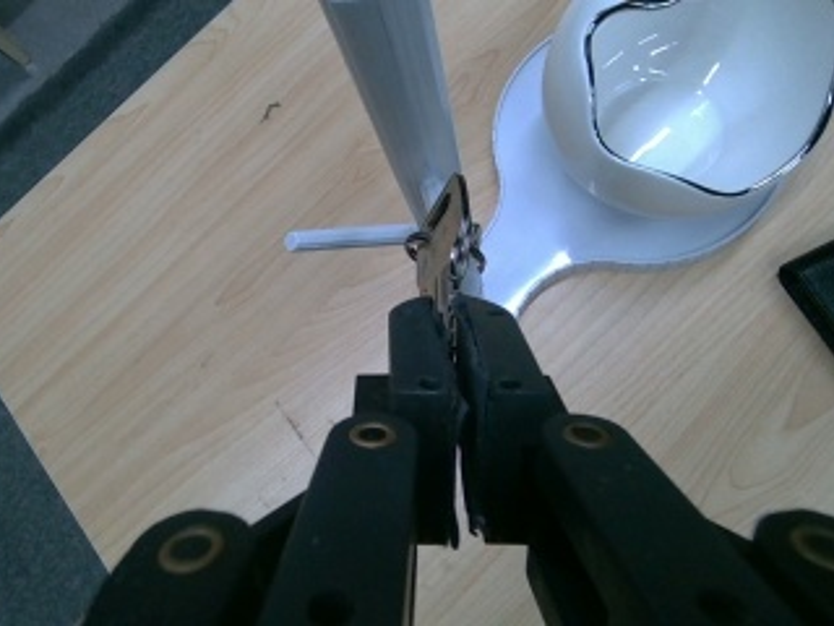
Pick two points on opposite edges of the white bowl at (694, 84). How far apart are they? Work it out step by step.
Actual size ≈ 13.0 cm
Opposite edges: (546, 108), (830, 108)
Apparent size = 830 - 546 = 284 px
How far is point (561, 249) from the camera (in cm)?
32.9
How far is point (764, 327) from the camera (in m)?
0.310
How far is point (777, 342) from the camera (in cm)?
30.7
